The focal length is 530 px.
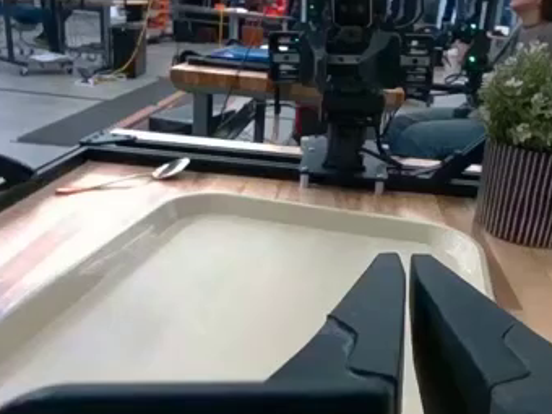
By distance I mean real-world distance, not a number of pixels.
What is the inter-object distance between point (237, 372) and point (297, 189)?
1.251 feet

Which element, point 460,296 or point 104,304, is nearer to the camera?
point 460,296

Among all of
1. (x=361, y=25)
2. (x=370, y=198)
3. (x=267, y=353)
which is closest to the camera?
(x=267, y=353)

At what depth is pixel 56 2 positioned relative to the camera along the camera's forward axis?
15.572 ft

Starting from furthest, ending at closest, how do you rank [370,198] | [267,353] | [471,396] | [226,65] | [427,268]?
[226,65], [370,198], [267,353], [427,268], [471,396]

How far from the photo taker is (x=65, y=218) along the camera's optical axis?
0.601 metres

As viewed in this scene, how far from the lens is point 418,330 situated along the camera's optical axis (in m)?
0.088

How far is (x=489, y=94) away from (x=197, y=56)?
1.410m

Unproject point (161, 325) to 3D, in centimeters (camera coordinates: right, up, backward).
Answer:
(-8.3, -8.9, -41.9)

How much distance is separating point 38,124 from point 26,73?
5.388 feet

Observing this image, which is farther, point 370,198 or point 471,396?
point 370,198

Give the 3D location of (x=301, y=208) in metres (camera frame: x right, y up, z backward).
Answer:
(0.030, -0.002, -0.589)

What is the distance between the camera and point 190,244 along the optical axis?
1.789ft

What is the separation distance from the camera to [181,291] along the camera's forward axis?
46.4 centimetres

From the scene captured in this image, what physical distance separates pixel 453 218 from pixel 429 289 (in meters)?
0.595

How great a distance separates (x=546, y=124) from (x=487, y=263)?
163 millimetres

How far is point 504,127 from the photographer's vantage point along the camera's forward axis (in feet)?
1.828

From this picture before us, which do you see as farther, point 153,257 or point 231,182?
point 231,182

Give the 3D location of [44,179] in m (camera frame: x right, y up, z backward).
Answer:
(-0.272, 0.034, -0.686)

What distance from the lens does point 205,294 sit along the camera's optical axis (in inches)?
18.20

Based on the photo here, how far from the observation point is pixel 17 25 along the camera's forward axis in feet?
16.155

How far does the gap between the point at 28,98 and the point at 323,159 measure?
3846 millimetres

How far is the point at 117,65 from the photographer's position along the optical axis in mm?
4857
